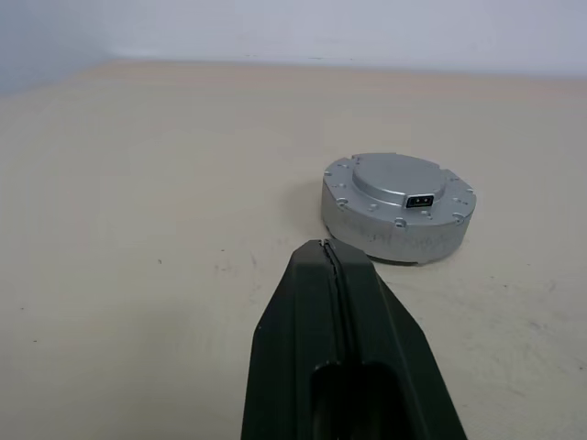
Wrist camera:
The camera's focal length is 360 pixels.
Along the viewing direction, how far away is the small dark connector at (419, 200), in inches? 7.5 inches
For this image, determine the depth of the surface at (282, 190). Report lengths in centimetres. 25.7 centimetres
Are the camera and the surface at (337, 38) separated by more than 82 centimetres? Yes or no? no
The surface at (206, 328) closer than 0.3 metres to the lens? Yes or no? yes
